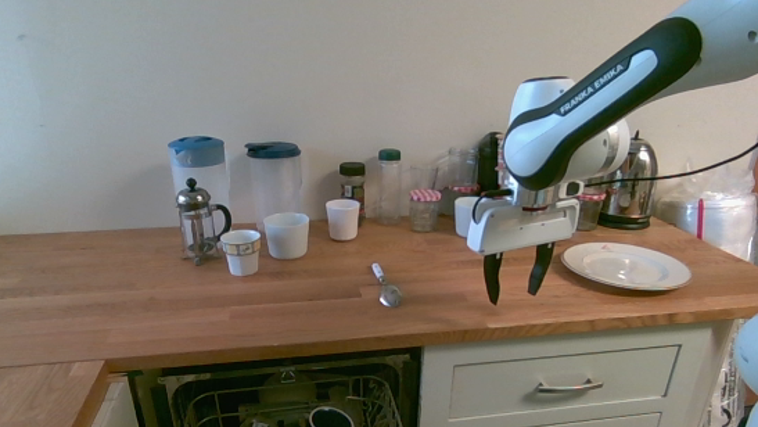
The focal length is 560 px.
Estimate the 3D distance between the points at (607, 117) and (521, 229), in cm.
27.2
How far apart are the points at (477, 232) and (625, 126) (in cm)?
23.9
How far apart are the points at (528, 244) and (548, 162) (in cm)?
22.9
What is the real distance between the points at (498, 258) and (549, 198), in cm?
11.7
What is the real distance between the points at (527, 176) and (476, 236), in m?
0.16
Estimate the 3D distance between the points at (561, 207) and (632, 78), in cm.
30.8
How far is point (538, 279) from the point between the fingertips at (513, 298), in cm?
5.2
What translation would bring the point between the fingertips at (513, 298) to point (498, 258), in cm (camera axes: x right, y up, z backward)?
-4.2, 6.5, 6.5
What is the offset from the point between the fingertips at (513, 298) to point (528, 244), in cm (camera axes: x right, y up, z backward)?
0.8, 8.7, 5.8
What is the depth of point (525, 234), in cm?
87.0
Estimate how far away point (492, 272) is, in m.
0.88
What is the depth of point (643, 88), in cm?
57.4
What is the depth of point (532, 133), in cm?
67.6
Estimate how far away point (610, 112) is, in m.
0.60
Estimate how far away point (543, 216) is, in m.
0.88
